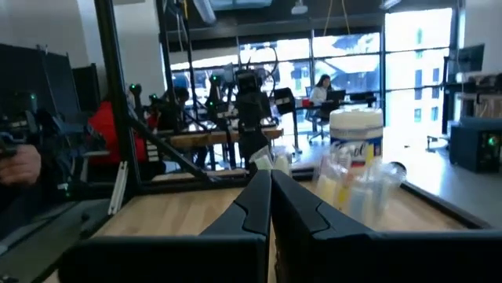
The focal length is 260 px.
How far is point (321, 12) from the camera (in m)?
4.196
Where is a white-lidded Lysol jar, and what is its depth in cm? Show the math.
Position in the image: (356, 124)
Edges: (331, 141), (382, 141)
Size in the image = 382 − 331 = 51 px
Physical size ≈ 9.7 cm
Distance = focal length × physical size ÷ size in the image = 260 × 9.7 ÷ 51 = 49.5 cm
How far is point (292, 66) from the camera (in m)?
4.410
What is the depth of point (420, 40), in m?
4.177
